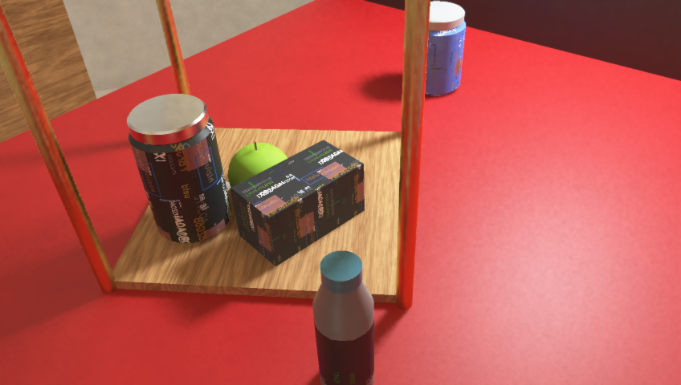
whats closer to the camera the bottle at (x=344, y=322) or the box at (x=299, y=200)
The bottle, by the look of it.

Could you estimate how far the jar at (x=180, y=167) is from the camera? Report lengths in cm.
Around 54cm.

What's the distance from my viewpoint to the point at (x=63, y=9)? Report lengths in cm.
185cm.

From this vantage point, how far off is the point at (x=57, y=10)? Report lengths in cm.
Close to 183cm.

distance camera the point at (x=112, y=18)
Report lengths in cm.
Approximately 266cm.

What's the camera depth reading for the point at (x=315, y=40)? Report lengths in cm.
I'd say 104cm.

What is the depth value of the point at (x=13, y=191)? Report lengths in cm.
Roughly 71cm.

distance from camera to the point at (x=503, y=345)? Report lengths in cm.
About 51cm from the camera.

